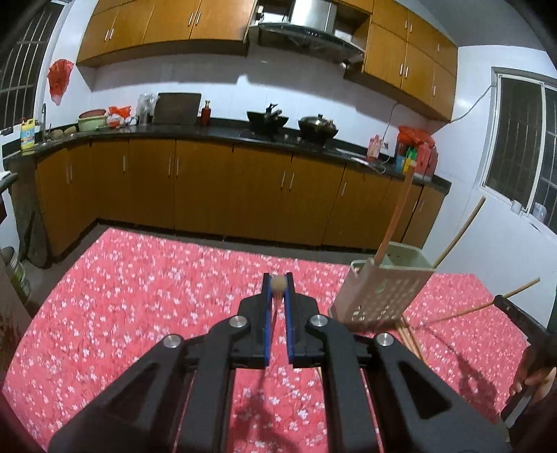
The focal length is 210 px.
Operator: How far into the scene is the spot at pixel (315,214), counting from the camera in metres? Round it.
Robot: 1.5
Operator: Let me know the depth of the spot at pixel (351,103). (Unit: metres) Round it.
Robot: 1.7
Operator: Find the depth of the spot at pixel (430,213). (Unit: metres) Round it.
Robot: 1.7
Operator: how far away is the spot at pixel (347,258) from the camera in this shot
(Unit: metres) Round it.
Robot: 1.7
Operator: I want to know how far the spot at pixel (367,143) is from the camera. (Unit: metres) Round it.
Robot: 1.9
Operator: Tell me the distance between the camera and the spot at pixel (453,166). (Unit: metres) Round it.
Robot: 1.5
